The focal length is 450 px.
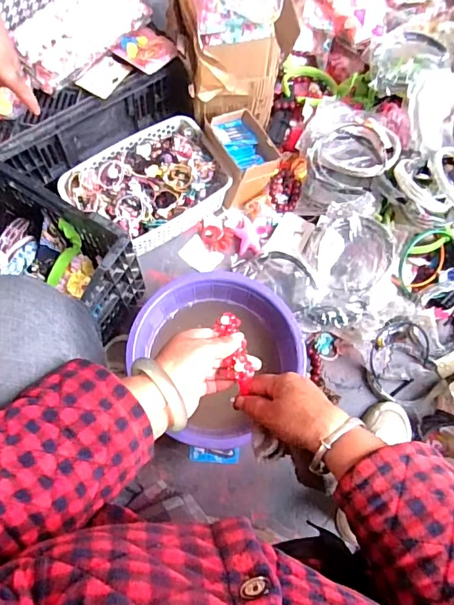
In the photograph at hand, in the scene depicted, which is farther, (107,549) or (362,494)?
(362,494)

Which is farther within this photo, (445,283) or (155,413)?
(445,283)

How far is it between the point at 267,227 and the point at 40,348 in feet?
2.062

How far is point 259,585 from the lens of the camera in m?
0.230

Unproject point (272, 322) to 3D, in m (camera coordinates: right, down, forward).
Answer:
(0.079, 0.036, 0.797)

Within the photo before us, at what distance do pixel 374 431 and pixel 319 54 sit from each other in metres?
0.834

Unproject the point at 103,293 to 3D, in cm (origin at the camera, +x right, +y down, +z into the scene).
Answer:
(-19.2, -1.4, 68.9)

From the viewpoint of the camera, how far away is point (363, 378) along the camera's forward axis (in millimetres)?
855

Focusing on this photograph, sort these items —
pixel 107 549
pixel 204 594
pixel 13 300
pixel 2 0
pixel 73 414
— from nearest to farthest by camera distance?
1. pixel 204 594
2. pixel 107 549
3. pixel 73 414
4. pixel 13 300
5. pixel 2 0

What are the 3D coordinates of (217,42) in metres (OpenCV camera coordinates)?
(-0.017, -0.434, 0.775)

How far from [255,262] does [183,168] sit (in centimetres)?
22.4

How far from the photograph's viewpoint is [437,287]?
2.853 feet

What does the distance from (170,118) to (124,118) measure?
9.0 cm

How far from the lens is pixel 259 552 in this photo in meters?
0.253

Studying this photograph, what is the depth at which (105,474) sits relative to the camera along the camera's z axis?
0.331 meters

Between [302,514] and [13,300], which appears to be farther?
[302,514]

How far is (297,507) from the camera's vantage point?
76.2 centimetres

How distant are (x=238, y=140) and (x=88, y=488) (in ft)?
2.419

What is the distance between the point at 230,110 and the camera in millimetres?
875

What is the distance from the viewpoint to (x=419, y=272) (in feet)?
3.001

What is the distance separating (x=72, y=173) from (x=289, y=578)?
78.0 cm

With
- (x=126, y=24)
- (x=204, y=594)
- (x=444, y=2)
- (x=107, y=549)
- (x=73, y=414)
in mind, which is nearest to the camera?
(x=204, y=594)

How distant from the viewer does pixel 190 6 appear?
73.7 cm
